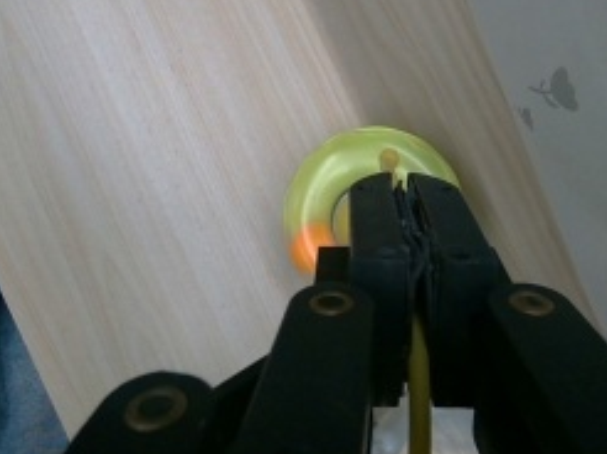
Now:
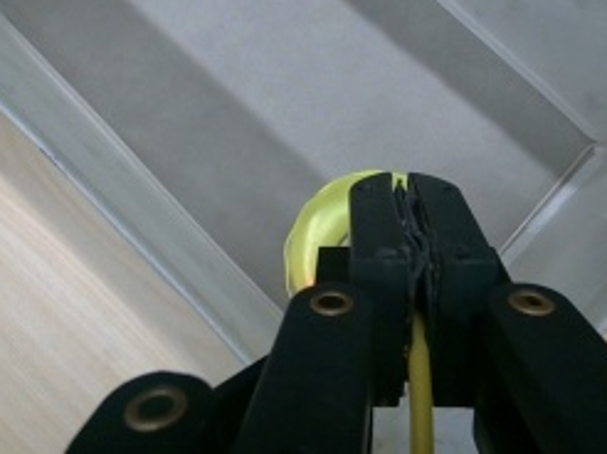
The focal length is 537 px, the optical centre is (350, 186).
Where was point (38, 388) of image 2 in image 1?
[214, 180]
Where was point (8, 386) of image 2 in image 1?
[179, 161]
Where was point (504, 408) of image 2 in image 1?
on the gripper
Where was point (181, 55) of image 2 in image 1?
out of view
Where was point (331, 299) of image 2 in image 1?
on the gripper
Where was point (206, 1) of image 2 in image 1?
out of view
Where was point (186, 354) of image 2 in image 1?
hidden
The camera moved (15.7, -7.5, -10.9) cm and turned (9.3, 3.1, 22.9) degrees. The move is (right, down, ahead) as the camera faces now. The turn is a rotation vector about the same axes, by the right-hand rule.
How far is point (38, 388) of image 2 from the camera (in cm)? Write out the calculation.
In image 1: (214, 180)
Lens distortion: small
Corrected for the turn = (214, 180) rotated by (-9.3, -3.1, -22.9) degrees = (207, 328)
Parallax in x = 207 − 38 = 169 px
Pixels from centre = 207 − 350 = -143 px
Depth = (focal length × move right − pixels from centre × move ahead) ÷ parallax = (537 × 15.7 − (-143) × (-10.9)) ÷ 169 = (8430.9 − 1558.7) ÷ 169 = 6872.2 ÷ 169 = 40.7 cm
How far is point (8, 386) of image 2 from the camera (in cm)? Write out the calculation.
In image 1: (179, 161)
Lens distortion: small
Corrected for the turn = (179, 161) rotated by (-9.3, -3.1, -22.9) degrees = (166, 324)
Parallax in x = 166 − 8 = 158 px
Pixels from centre = 166 − 350 = -184 px
Depth = (focal length × move right − pixels from centre × move ahead) ÷ parallax = (537 × 15.7 − (-184) × (-10.9)) ÷ 158 = (8430.9 − 2005.6) ÷ 158 = 6425.3 ÷ 158 = 40.7 cm
